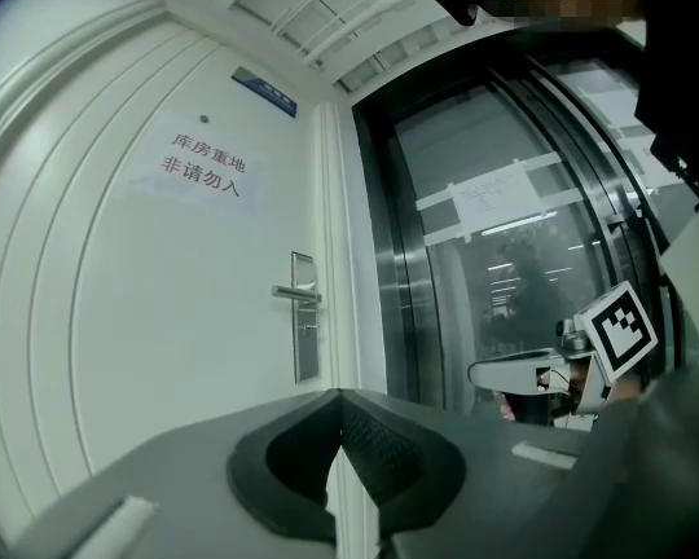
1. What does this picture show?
A gripper in front of a closed white door with a red-lettered Chinese notice, next to a dark-framed glass door with a paper taped to it and another device with a black-and-white square marker.
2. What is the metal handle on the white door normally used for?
Opening and closing the door
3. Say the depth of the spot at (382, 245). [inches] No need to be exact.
32
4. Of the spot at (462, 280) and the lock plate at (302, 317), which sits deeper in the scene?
spot at (462, 280)
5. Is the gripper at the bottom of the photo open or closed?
Closed, with its tips together
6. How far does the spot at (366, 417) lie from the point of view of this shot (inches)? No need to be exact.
3
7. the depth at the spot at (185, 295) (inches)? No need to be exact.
11
